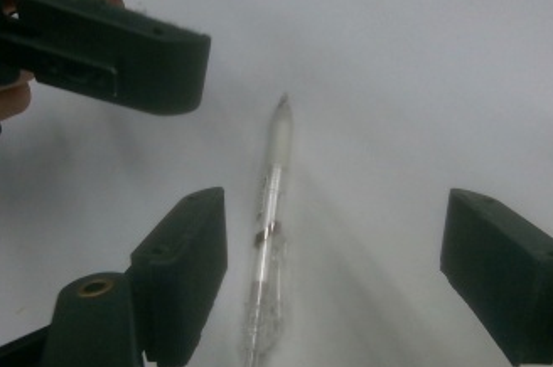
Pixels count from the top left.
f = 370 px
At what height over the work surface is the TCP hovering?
59 mm
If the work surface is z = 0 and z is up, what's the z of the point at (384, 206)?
0 mm
